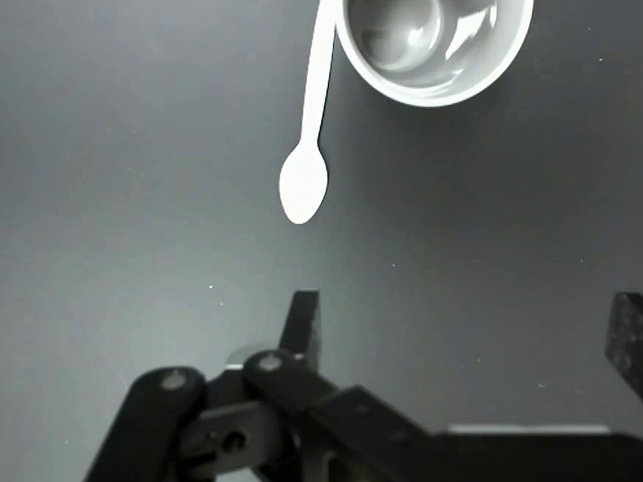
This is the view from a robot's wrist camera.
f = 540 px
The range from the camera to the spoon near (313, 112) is 36 centimeters.
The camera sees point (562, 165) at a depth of 38 centimeters.
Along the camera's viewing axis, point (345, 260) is 40 centimeters out.
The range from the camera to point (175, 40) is 35 centimeters.
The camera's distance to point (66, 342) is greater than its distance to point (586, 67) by 6 centimeters.
